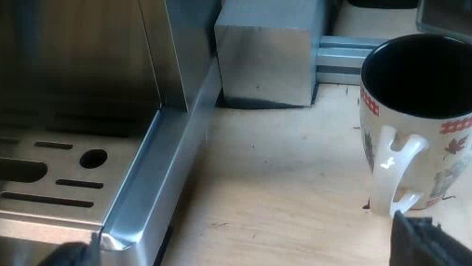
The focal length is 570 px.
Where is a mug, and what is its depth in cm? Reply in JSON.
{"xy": [450, 157], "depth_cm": 34.3}
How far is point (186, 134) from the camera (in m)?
0.409
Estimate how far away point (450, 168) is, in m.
0.354
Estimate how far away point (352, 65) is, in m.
0.485
